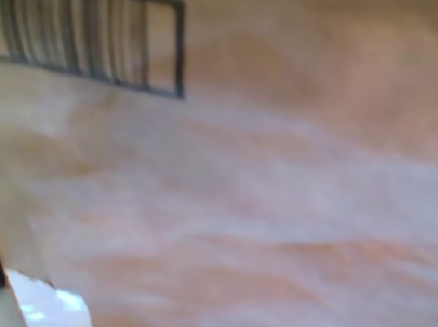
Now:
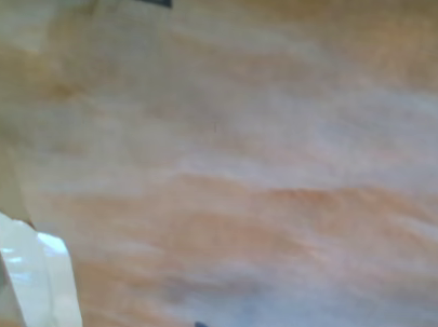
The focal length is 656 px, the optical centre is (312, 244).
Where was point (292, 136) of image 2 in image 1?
[297, 199]
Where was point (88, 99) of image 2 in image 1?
[104, 175]
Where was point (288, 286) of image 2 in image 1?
out of view
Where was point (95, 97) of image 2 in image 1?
[111, 173]
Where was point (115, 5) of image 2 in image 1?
[129, 97]
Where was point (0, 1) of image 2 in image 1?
[20, 95]
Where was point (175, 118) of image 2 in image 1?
[187, 187]
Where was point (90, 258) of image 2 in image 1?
[108, 312]
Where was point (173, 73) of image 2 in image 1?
[184, 151]
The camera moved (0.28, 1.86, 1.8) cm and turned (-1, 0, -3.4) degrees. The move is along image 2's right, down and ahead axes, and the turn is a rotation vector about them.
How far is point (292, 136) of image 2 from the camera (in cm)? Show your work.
In image 1: (297, 199)
Lens distortion: small
Corrected for the turn = (297, 199) rotated by (1, 0, 3.4) degrees = (300, 187)
Parallax in y = 187 - 136 = 51 px
Pixels from centre = 187 - 244 = -57 px
Depth = (focal length * move down - pixels from centre * move ahead) / parallax = (656 * 1.86 - (-57) * 1.8) / 51 = (1220.16 - (-102.6)) / 51 = 1322.76 / 51 = 25.9 cm
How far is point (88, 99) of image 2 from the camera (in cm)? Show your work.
In image 1: (104, 175)
Lens distortion: small
Corrected for the turn = (104, 175) rotated by (1, 0, 3.4) degrees = (108, 151)
Parallax in y = 151 - 99 = 52 px
Pixels from centre = 151 - 244 = -93 px
Depth = (focal length * move down - pixels from centre * move ahead) / parallax = (656 * 1.86 - (-93) * 1.8) / 52 = (1220.16 - (-167.4)) / 52 = 1387.56 / 52 = 26.7 cm
